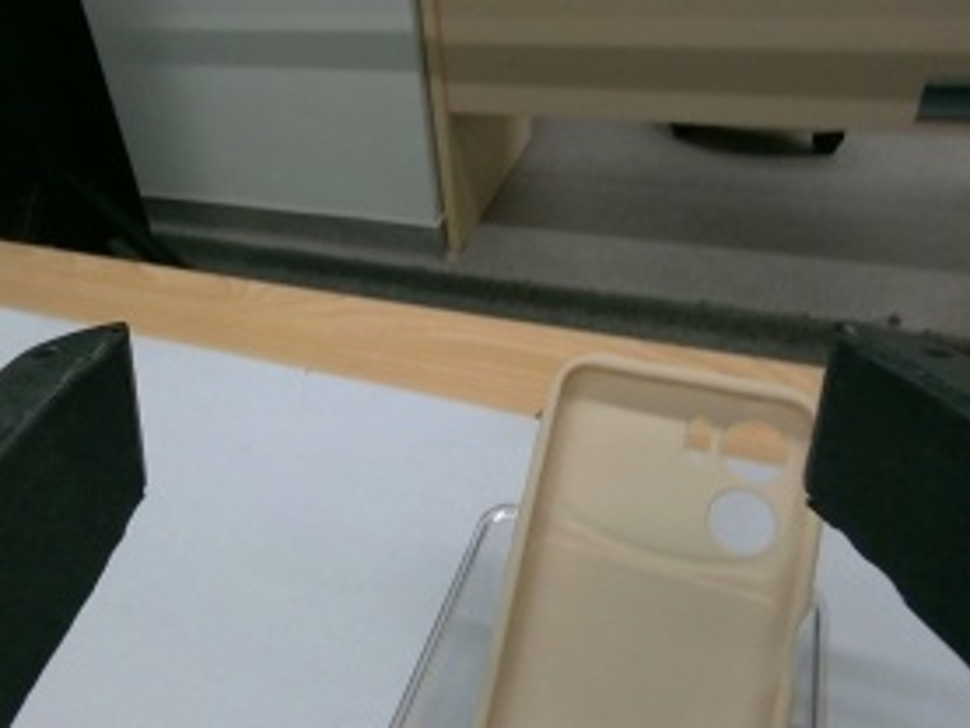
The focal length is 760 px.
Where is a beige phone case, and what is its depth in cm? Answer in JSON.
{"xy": [667, 533], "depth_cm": 22.4}
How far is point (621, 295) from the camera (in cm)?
146.7
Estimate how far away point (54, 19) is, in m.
1.363
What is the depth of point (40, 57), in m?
1.408
